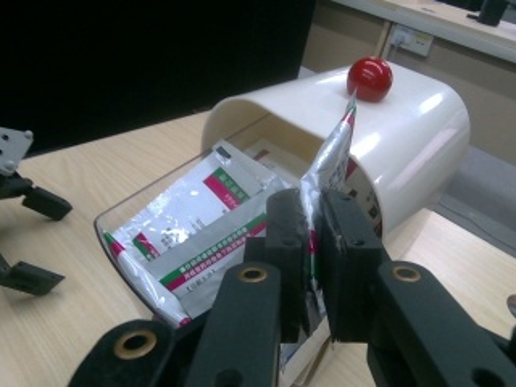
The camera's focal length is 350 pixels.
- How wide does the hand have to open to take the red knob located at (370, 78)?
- Approximately 2.5 centimeters.
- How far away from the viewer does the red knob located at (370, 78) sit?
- Approximately 19.7 centimeters.
